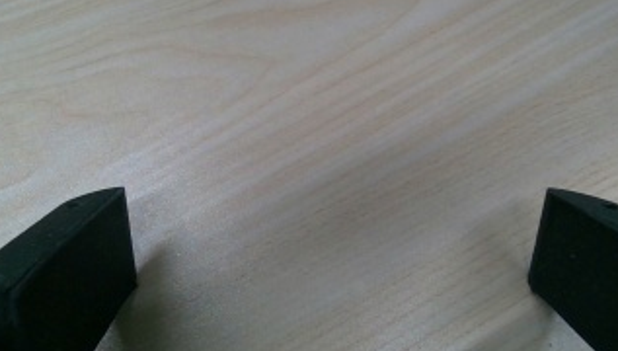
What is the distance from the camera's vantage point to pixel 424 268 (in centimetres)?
11.8

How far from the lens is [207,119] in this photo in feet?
0.445

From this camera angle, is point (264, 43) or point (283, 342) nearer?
point (283, 342)

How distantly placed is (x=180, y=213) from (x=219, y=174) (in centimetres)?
1.6

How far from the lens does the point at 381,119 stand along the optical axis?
0.139 m

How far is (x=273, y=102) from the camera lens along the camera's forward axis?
5.51 inches

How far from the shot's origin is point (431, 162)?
0.436ft

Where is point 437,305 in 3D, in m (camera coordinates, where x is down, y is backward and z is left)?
(0.035, -0.114, -0.034)

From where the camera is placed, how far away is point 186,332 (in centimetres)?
10.7

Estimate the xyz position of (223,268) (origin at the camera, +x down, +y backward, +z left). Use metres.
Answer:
(0.025, -0.115, 0.024)

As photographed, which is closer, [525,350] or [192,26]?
[525,350]

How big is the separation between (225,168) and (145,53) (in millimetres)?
56

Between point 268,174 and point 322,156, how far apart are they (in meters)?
0.018

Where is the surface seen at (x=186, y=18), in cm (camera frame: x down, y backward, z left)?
(-5.8, -15.6, 4.6)

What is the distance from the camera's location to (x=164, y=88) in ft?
0.463

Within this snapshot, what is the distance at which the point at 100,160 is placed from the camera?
0.128 m

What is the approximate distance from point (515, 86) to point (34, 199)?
15.8 cm

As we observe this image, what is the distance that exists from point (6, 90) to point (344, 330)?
0.439ft

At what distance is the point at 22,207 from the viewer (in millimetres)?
120

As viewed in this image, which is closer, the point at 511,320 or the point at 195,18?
the point at 511,320
